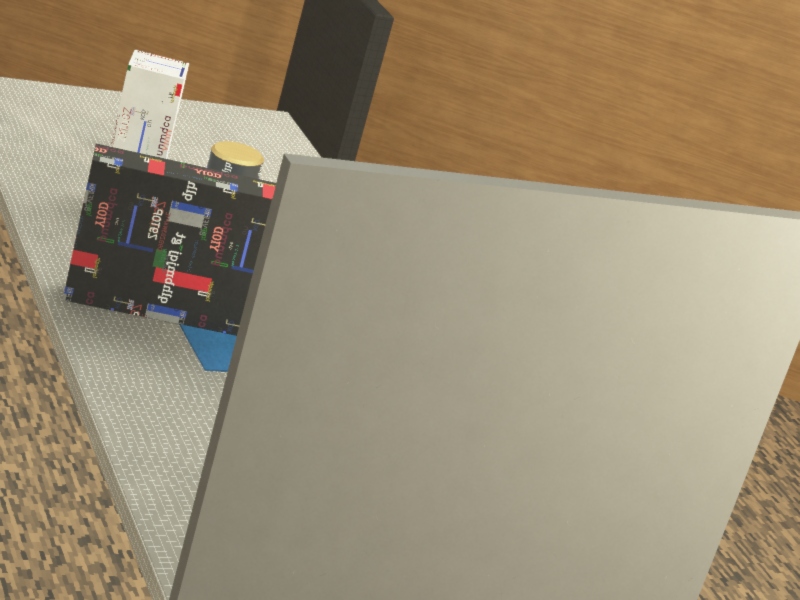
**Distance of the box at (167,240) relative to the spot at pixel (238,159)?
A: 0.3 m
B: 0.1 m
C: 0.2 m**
A

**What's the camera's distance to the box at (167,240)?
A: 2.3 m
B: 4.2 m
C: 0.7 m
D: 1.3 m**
A

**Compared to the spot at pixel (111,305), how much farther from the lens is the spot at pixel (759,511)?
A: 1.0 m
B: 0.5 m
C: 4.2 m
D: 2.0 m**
D

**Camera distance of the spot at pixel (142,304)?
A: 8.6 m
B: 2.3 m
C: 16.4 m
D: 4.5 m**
B

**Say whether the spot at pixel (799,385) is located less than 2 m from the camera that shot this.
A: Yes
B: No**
B

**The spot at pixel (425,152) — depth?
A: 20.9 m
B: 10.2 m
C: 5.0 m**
C

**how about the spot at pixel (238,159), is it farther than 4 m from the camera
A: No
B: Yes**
A

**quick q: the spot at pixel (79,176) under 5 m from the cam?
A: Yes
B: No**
A

